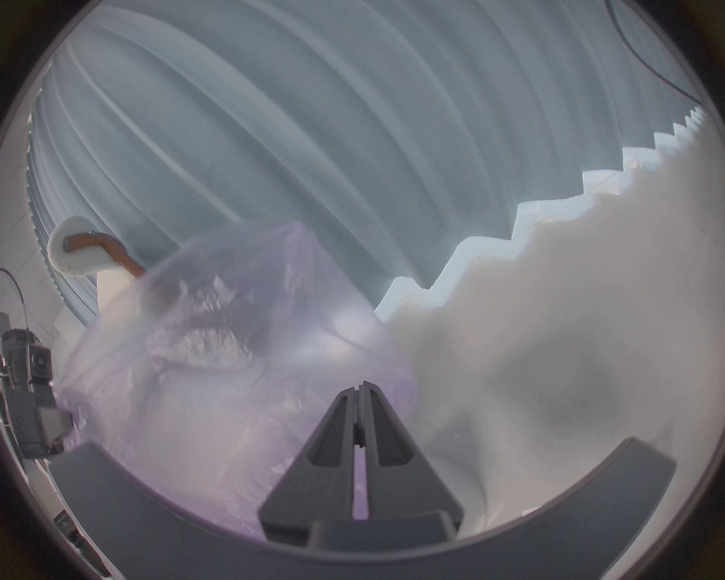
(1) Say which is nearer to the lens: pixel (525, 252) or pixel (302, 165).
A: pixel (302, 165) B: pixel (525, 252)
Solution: A
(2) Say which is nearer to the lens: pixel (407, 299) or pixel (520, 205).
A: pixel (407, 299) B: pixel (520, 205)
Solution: B
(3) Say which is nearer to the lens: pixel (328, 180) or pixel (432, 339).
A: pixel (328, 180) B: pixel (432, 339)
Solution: A
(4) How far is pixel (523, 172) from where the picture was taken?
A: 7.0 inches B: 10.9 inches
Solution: B
